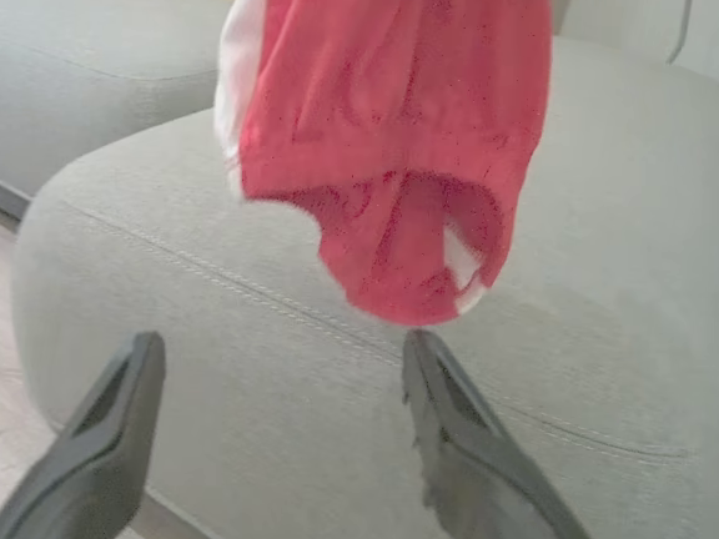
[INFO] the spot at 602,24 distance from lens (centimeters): 141.2
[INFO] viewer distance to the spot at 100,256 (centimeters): 44.4
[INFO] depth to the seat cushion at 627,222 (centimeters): 49.4
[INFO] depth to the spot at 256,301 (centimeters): 39.9
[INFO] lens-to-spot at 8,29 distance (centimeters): 83.7
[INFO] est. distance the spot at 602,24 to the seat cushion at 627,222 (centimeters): 110.2
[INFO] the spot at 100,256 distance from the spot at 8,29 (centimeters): 61.0
